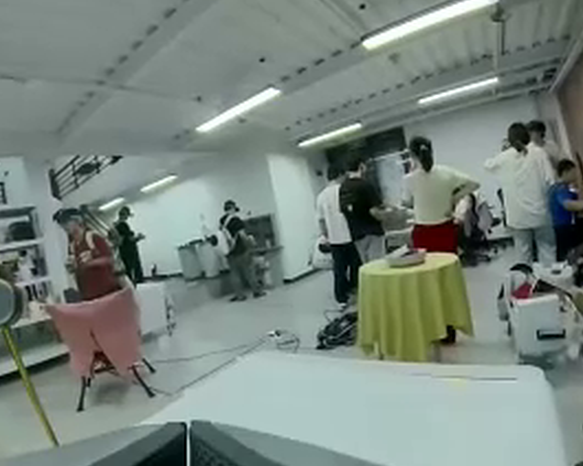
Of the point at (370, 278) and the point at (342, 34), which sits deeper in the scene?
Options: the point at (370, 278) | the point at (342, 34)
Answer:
the point at (342, 34)
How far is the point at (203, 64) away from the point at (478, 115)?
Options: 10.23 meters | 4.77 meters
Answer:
4.77 meters
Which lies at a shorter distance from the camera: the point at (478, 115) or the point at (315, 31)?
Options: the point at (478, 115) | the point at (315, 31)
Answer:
the point at (315, 31)
